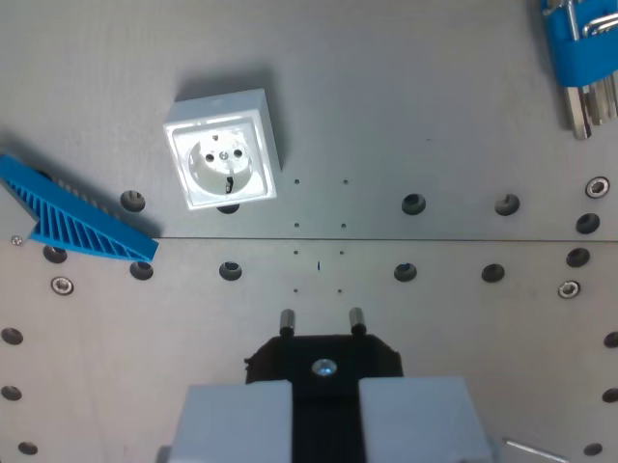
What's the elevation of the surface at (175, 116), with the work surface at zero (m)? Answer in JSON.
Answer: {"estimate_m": 0.036}
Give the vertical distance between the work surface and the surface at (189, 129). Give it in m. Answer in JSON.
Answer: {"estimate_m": 0.048}
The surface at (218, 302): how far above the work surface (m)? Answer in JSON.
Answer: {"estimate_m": 0.000}
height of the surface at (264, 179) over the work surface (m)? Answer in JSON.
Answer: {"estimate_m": 0.052}
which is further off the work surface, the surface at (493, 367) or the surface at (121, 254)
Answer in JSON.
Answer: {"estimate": "surface at (121, 254)"}
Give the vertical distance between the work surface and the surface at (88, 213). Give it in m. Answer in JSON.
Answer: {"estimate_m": 0.021}
